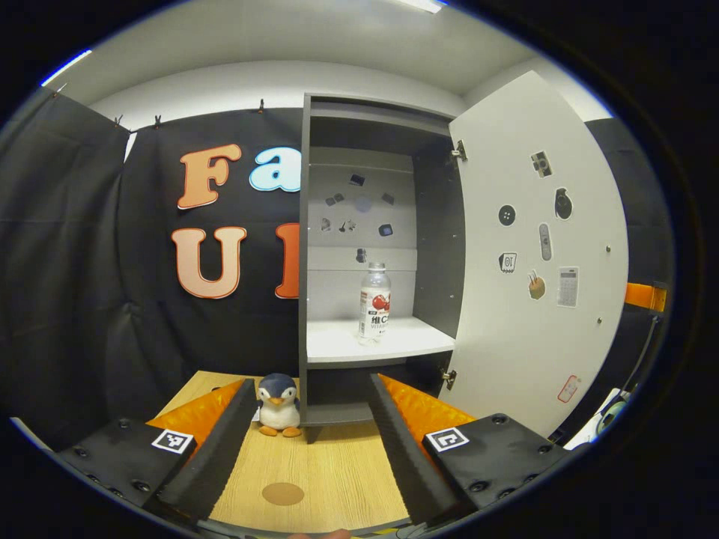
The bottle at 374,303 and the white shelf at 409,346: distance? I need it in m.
0.131m
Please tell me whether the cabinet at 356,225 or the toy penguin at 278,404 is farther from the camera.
the cabinet
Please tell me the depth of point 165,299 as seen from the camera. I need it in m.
0.756m
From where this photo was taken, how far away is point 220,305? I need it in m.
0.808m
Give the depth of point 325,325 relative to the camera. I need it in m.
0.641m
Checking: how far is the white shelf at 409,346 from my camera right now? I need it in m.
0.484m
